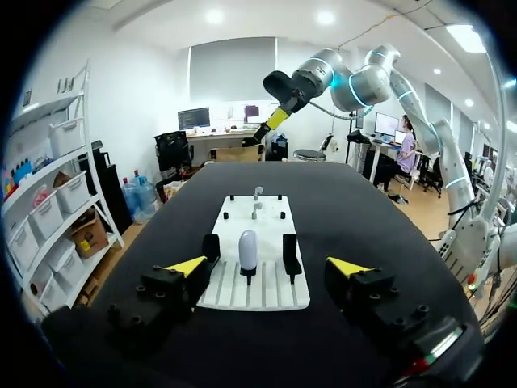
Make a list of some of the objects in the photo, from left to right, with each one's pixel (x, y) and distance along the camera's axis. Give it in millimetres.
1. black office chair: [173, 151], 1868 mm
2. computer monitor: [189, 119], 2408 mm
3. white desk: [247, 133], 2143 mm
4. white plastic board: [271, 289], 203 mm
5. black office chair: [303, 154], 1689 mm
6. computer monitor: [385, 124], 2102 mm
7. computer monitor: [400, 135], 2041 mm

